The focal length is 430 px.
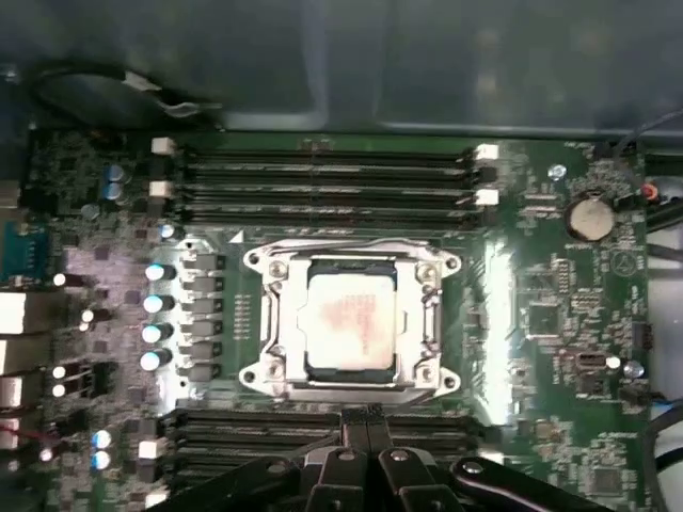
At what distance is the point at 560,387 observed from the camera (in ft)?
0.65

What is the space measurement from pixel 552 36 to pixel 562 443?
0.569 ft

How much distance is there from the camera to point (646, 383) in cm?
19.8

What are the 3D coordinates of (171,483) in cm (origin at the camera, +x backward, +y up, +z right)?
(-18.8, -10.0, -7.5)

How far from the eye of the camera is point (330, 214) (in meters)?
0.20

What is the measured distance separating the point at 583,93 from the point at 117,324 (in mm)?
227

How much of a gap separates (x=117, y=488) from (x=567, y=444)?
0.21 meters

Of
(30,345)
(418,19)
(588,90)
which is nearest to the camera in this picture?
(418,19)

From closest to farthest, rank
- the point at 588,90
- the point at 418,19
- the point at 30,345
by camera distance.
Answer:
the point at 418,19
the point at 588,90
the point at 30,345

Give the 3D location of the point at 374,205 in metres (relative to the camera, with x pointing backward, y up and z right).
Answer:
(-0.203, 0.026, 0.017)

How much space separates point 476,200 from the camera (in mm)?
189

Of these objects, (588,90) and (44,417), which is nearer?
(588,90)

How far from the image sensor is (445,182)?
201mm

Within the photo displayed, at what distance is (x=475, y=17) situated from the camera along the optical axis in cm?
12.2

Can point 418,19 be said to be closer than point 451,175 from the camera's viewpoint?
Yes

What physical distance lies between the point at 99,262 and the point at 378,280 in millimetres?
134

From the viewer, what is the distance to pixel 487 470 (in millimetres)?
104

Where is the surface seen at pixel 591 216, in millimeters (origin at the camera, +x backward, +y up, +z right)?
(-199, 21, 119)

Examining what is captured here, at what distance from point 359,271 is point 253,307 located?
53mm

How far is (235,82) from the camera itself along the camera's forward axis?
16.7cm

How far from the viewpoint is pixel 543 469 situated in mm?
196

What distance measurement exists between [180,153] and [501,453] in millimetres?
197

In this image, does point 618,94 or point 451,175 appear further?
point 451,175
